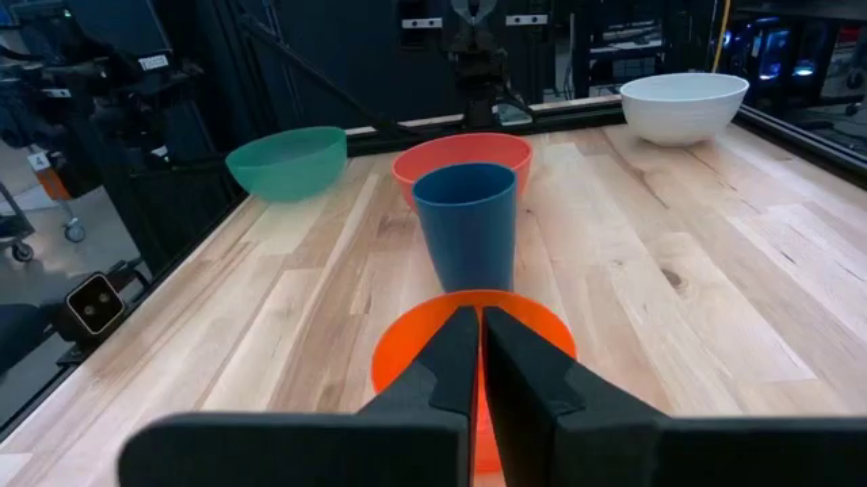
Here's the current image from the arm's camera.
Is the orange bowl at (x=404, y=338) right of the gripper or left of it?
left
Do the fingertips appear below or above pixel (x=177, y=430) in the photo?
above
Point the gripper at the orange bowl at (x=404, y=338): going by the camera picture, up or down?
down
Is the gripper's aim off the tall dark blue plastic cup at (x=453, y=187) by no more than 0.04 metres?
yes
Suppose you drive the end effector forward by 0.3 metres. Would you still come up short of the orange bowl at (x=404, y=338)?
no
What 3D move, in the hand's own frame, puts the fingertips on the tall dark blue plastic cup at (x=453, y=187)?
right: 0.003 metres / down: 0.024 metres / forward: 0.255 metres
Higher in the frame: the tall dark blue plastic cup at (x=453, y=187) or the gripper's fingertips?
the tall dark blue plastic cup at (x=453, y=187)
